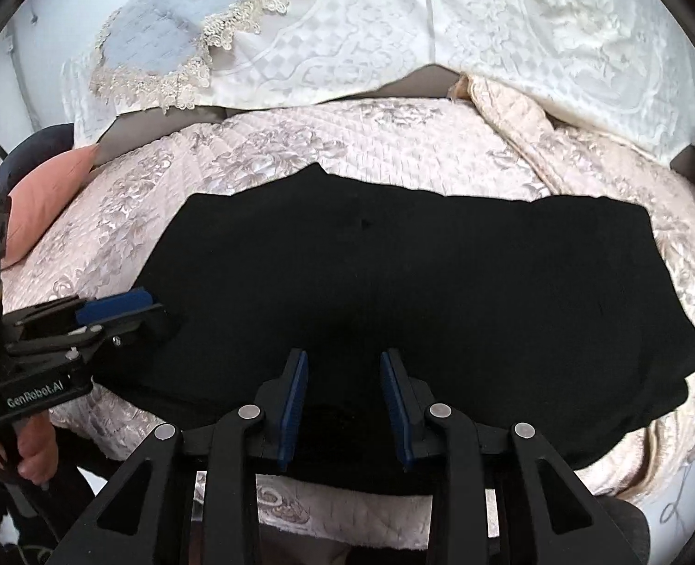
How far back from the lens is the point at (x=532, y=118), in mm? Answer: Approximately 349 mm
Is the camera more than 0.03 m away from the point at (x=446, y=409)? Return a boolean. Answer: True
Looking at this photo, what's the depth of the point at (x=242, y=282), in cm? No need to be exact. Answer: Approximately 18 cm
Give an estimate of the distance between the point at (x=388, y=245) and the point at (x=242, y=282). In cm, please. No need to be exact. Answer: Approximately 10 cm
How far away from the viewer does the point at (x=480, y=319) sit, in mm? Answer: Approximately 137 mm
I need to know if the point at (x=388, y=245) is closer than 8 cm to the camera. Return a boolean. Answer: False
